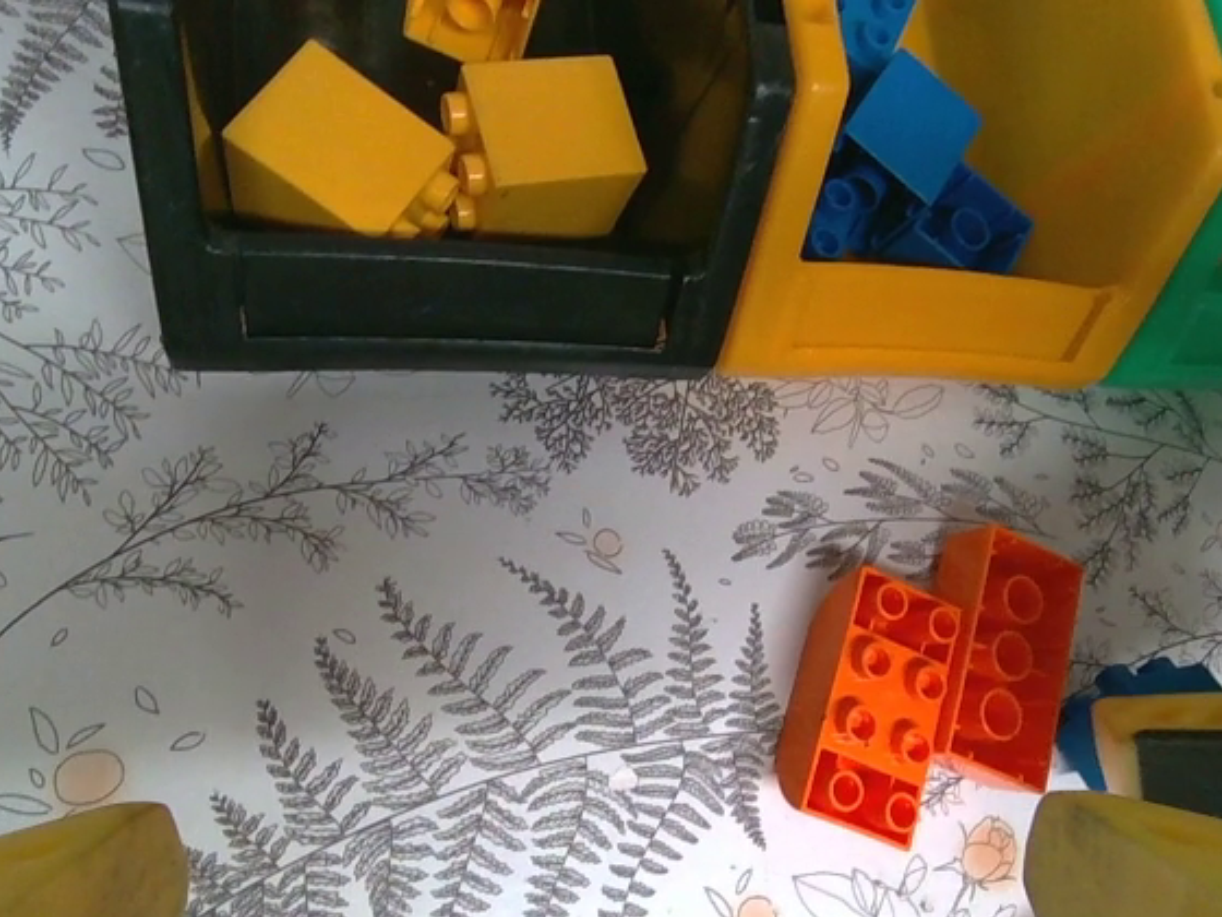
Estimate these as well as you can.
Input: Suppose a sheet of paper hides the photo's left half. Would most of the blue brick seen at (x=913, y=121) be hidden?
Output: No.
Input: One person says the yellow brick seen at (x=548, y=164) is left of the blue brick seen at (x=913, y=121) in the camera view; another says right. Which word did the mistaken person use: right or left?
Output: Right.
